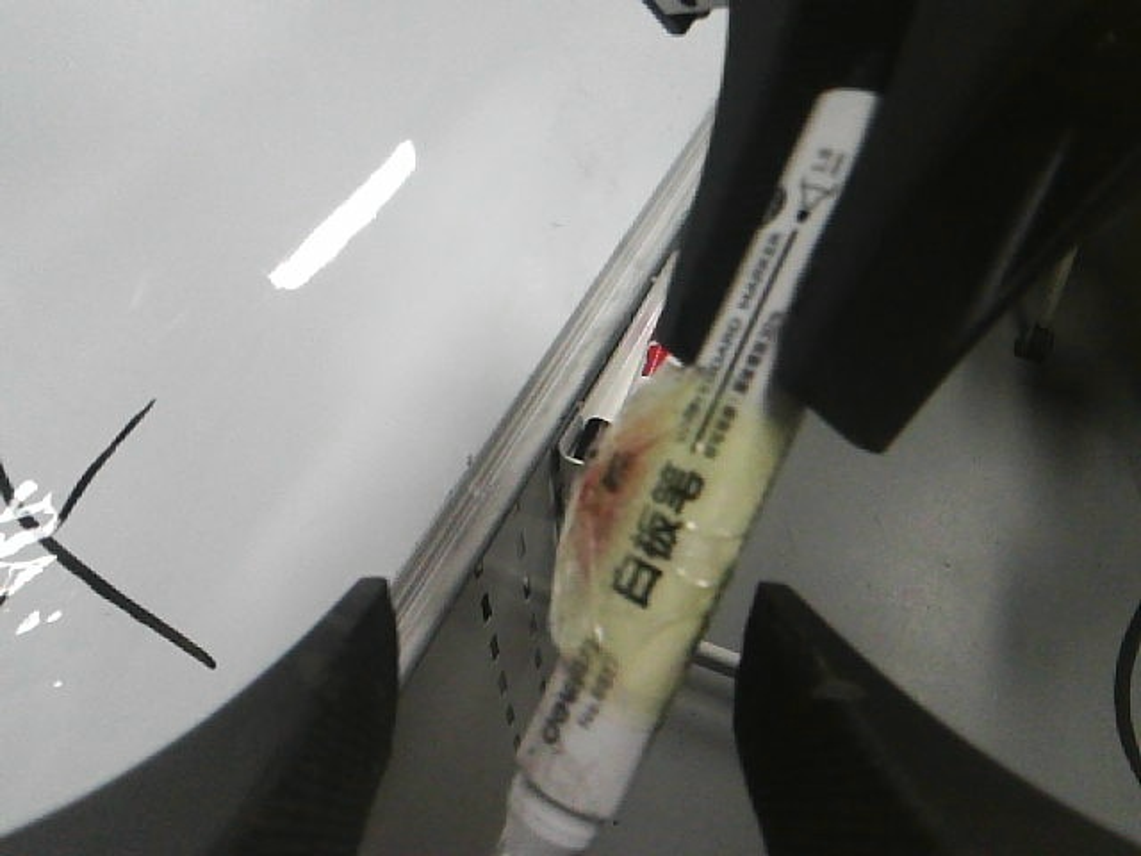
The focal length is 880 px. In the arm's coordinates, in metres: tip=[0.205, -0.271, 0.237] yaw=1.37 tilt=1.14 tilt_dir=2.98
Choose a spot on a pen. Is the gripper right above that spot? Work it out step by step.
Pen: at (660, 537)
Spot straight below the gripper: (568, 642)
Error right in the picture ≈ 0.013 m
Error up in the picture ≈ 0.009 m
Picture right, in the arm's axes = (cos(yaw), sin(yaw)) = (cos(1.37), sin(1.37)) = (0.199, 0.980)
Picture up, in the arm's axes = (-sin(yaw), cos(yaw)) = (-0.980, 0.199)
Move = error right · picture right + error up · picture up = 0.013 · (0.199, 0.980) + 0.009 · (-0.980, 0.199) = (-0.006, 0.015) m
Target = tip + move = (0.205, -0.271) + (-0.006, 0.015) = (0.199, -0.256) m
Length of the move = √((-0.006)² + 0.015²) = 0.016 m
Lined up (within 0.02 m)? 0.016 < 0.02, so yes
